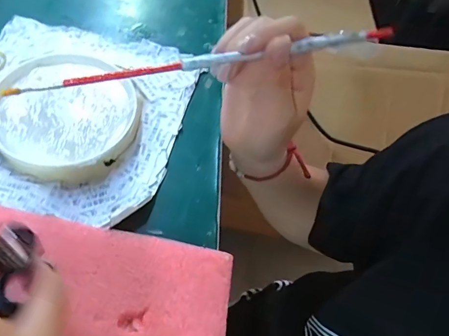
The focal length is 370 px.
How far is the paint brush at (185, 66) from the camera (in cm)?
23.8
